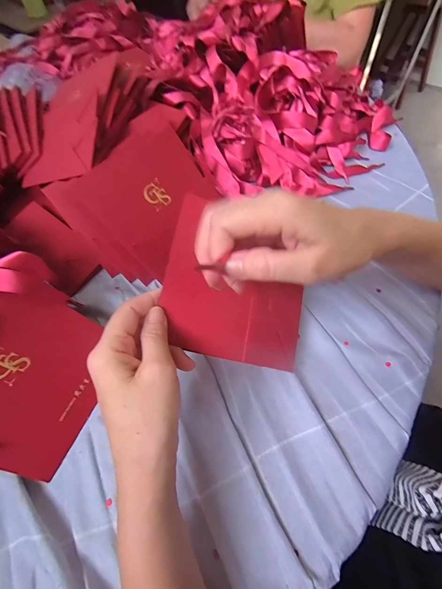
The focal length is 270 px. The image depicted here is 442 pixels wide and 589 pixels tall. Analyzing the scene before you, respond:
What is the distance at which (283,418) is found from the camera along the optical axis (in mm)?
260

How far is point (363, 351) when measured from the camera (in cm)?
28.3

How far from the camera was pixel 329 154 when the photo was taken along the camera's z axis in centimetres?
42.6

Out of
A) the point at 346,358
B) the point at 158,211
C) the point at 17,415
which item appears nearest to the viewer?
the point at 17,415

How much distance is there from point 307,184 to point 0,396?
0.439 meters

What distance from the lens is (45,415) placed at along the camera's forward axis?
0.252 m

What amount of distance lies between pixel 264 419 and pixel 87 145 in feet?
1.206

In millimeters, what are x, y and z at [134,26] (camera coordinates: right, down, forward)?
(-217, -671, 678)

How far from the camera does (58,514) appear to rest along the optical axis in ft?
0.760

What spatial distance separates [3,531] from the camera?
22.7 cm

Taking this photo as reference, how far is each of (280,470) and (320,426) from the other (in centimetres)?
5.2

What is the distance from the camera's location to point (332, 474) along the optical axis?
23.2 centimetres

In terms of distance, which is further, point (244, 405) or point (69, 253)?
point (69, 253)

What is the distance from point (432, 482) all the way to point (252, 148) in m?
0.418

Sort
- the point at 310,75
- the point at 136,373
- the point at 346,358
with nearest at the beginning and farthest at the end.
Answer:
the point at 136,373 → the point at 346,358 → the point at 310,75

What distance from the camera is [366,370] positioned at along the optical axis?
0.897 ft

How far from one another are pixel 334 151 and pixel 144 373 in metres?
0.434

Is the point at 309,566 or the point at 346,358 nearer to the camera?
the point at 309,566

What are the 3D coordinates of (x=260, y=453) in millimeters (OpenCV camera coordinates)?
(36, 144, 246)

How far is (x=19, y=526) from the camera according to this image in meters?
0.226

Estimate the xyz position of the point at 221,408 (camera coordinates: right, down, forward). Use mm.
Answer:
(1, 110, 261)

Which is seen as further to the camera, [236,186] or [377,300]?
[236,186]

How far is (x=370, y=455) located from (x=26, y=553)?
11.68 inches
